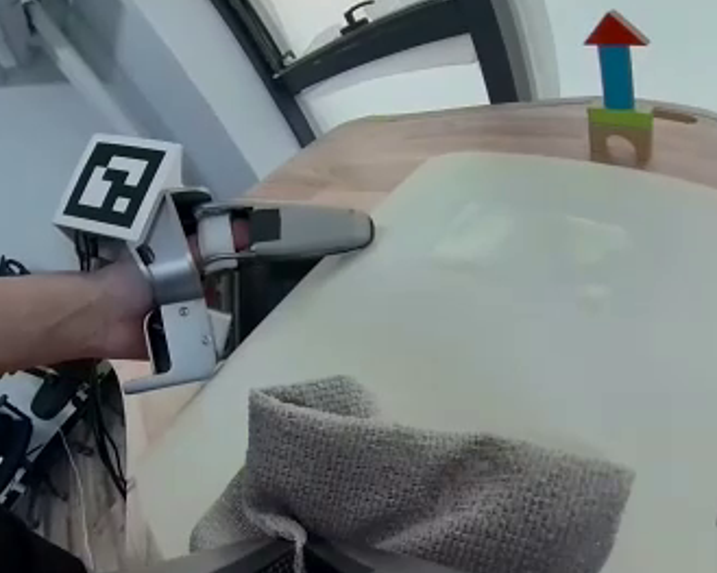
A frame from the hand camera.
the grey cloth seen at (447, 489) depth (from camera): 92 mm
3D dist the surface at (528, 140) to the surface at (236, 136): 1171 mm
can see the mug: No
